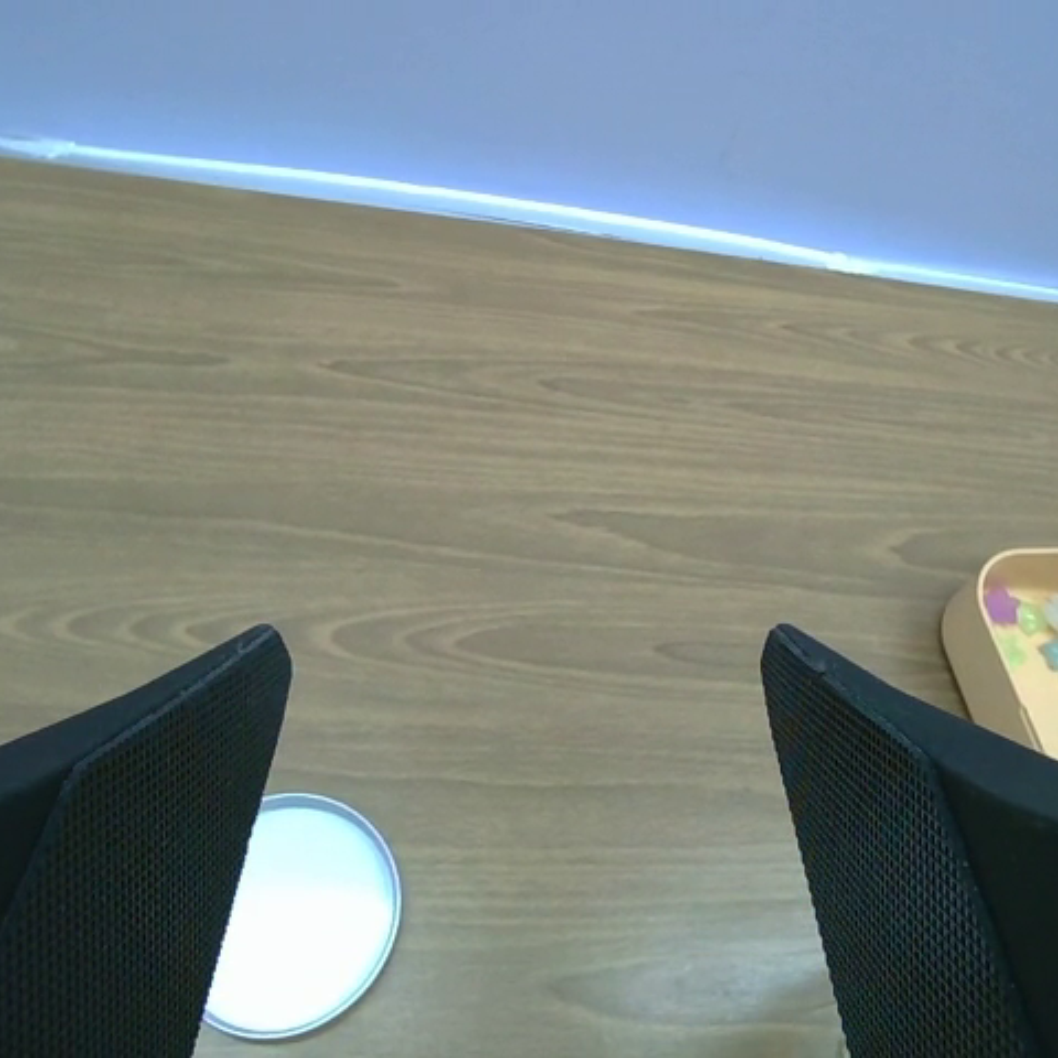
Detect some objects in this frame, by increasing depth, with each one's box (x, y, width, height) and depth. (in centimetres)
- white round plate: [205, 794, 196, 246]; 32.7 cm
- colorful translucent star: [996, 635, 31, 35]; 44.2 cm
- colorful translucent star: [983, 586, 38, 40]; 45.4 cm

